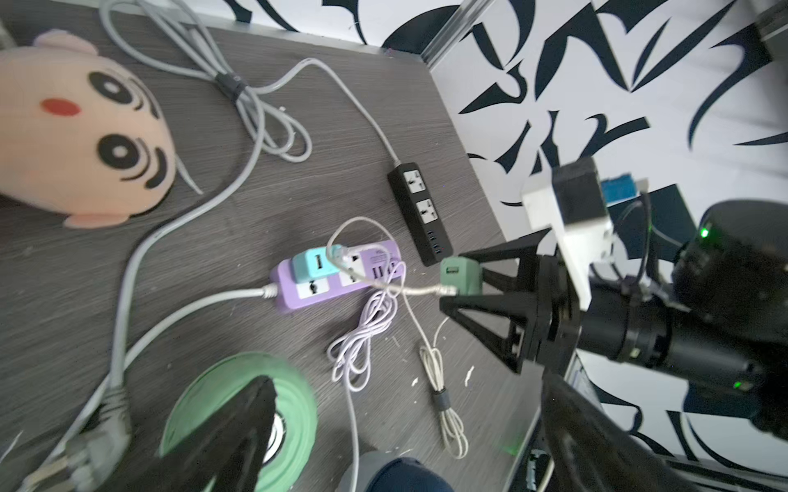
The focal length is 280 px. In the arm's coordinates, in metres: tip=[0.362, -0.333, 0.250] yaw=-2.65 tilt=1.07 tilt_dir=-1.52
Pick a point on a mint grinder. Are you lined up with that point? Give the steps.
Mint grinder: pixel (299, 412)
Where the gripper would land if it went straight down: (290, 386)
Gap right in the image ≈ 0.007 m
Gap up in the image ≈ -0.014 m
Image right, in the arm's axes = (cos(yaw), sin(yaw)) = (cos(-2.65), sin(-2.65)) = (-0.882, -0.472)
Image up, in the arm's axes = (-sin(yaw), cos(yaw)) = (0.472, -0.882)
Move = gap right · image right + gap up · image up = 0.007 · (-0.882, -0.472) + (-0.014) · (0.472, -0.882) = (-0.013, 0.009) m
Target = tip + move = (0.362, -0.333) + (-0.013, 0.009) = (0.349, -0.324) m
Length of the move = √((-0.013)² + 0.009²) = 0.016 m
Lined up (within 0.02 m)? 0.016 < 0.02, so yes
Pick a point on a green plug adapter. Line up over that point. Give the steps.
Green plug adapter: pixel (461, 274)
Where the gripper would land if it went straight down: (290, 386)
Gap right in the image ≈ 0.112 m
Gap up in the image ≈ 0.080 m
Image right, in the arm's axes = (cos(yaw), sin(yaw)) = (cos(-2.65), sin(-2.65)) = (-0.882, -0.472)
Image up, in the arm's axes = (-sin(yaw), cos(yaw)) = (0.472, -0.882)
Move = gap right · image right + gap up · image up = 0.112 · (-0.882, -0.472) + 0.080 · (0.472, -0.882) = (-0.061, -0.123) m
Target = tip + move = (0.362, -0.333) + (-0.061, -0.123) = (0.301, -0.456) m
Length of the move = √((-0.061)² + (-0.123)²) = 0.137 m
Lined up to begin with (within 0.02 m)? 0.137 ≥ 0.02, so no
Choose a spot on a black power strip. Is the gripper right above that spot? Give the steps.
Black power strip: pixel (422, 213)
Where the gripper would land if it went straight down: (290, 386)
Gap right in the image ≈ 0.193 m
Gap up in the image ≈ 0.227 m
Image right, in the arm's axes = (cos(yaw), sin(yaw)) = (cos(-2.65), sin(-2.65)) = (-0.882, -0.472)
Image up, in the arm's axes = (-sin(yaw), cos(yaw)) = (0.472, -0.882)
Move = gap right · image right + gap up · image up = 0.193 · (-0.882, -0.472) + 0.227 · (0.472, -0.882) = (-0.063, -0.291) m
Target = tip + move = (0.362, -0.333) + (-0.063, -0.291) = (0.299, -0.624) m
Length of the move = √((-0.063)² + (-0.291)²) = 0.298 m
Lined up (within 0.02 m)? 0.298 ≥ 0.02, so no
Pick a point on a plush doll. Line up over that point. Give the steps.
Plush doll: pixel (81, 128)
Where the gripper would land if it went straight down: (290, 386)
Gap right in the image ≈ -0.147 m
Gap up in the image ≈ 0.137 m
Image right, in the arm's axes = (cos(yaw), sin(yaw)) = (cos(-2.65), sin(-2.65)) = (-0.882, -0.472)
Image up, in the arm's axes = (-sin(yaw), cos(yaw)) = (0.472, -0.882)
Move = gap right · image right + gap up · image up = -0.147 · (-0.882, -0.472) + 0.137 · (0.472, -0.882) = (0.194, -0.051) m
Target = tip + move = (0.362, -0.333) + (0.194, -0.051) = (0.556, -0.384) m
Length of the move = √(0.194² + (-0.051)²) = 0.201 m
Lined up to begin with (within 0.02 m)? 0.201 ≥ 0.02, so no
